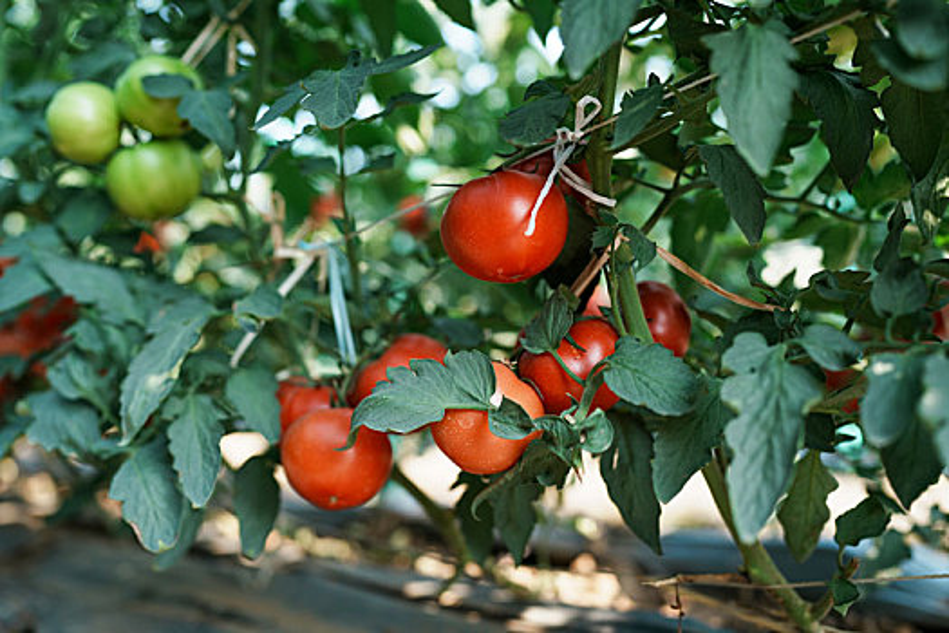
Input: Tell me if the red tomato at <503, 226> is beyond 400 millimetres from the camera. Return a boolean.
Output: True
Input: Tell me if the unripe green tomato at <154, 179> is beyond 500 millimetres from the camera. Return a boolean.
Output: True
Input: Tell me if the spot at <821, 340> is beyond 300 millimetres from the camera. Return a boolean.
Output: True
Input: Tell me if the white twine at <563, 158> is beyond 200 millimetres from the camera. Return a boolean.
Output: True
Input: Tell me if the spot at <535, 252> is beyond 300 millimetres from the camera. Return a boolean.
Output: True
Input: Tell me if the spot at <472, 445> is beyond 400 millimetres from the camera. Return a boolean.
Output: True
